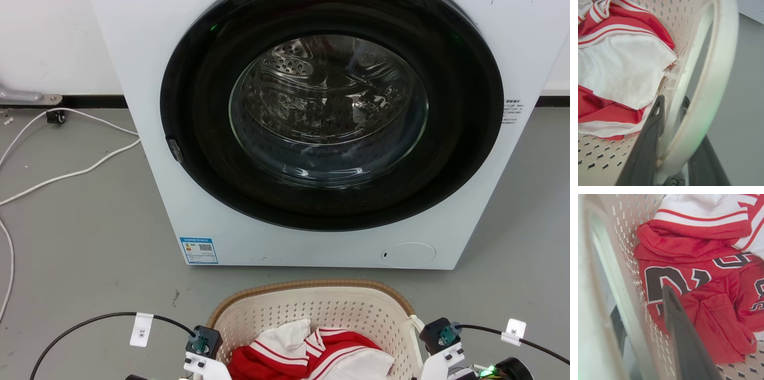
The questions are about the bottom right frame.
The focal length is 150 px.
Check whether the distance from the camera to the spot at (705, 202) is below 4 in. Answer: No
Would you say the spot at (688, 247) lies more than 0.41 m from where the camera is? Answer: No
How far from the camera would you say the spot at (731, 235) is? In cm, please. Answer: About 19.6 cm
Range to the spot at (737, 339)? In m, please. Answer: About 0.198 m
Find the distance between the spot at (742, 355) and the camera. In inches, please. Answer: About 8.1 in
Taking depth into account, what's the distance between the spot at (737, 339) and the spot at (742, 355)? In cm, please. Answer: About 2.7 cm
